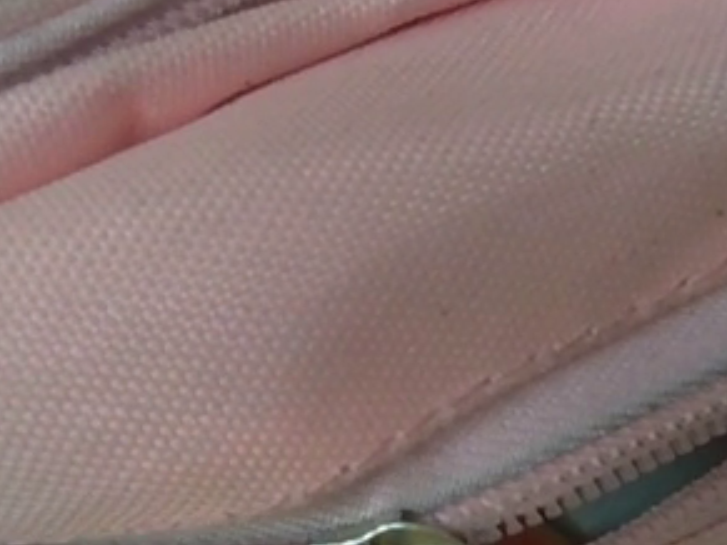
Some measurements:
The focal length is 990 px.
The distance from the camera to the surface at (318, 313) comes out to 7.8 cm.
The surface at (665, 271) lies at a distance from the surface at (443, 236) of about 2.1 cm.
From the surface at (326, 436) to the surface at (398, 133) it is 2.6 cm.
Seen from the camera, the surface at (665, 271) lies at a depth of 8.8 cm.
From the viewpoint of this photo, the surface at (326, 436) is 7.9 cm away.
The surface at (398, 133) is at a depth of 8.5 cm.
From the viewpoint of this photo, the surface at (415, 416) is 8.1 cm away.
